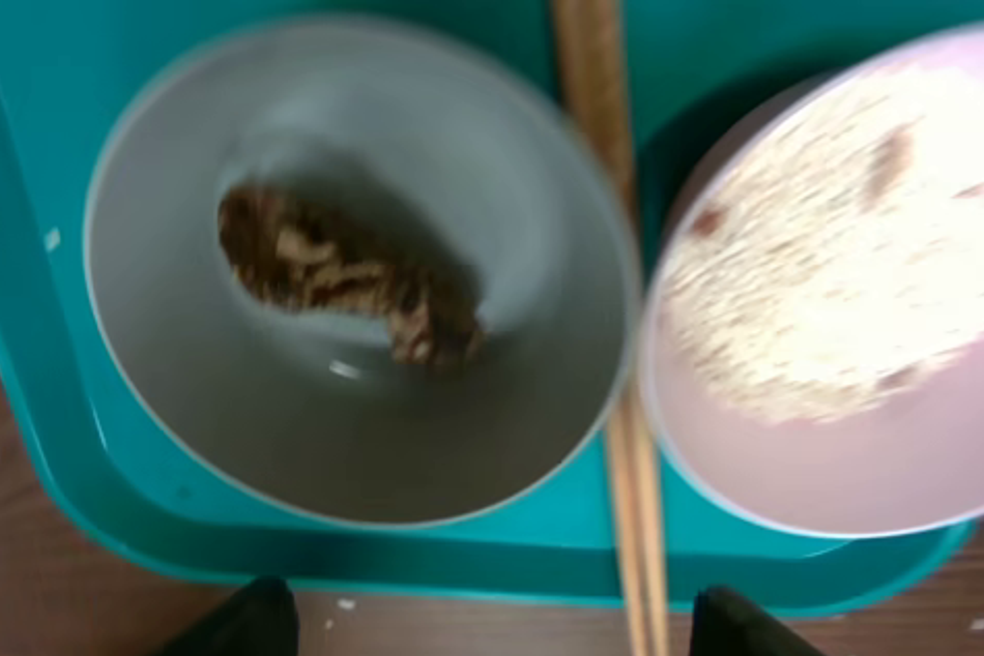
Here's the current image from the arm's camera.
> Is the teal tray at (19, 75) positioned to the left or right of the gripper in this frame? Format: JSON
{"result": "left"}
> Tell me how far the end effector's fingertips are from the pink bowl at (912, 466). I need it in centimeters. Format: JSON
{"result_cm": 14.5}
> Tell me whether the teal tray at (19, 75) is above or below the gripper axis in the wrist view, and how far. I need it in centimeters. Format: JSON Count up as positive.
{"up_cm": 6.6}
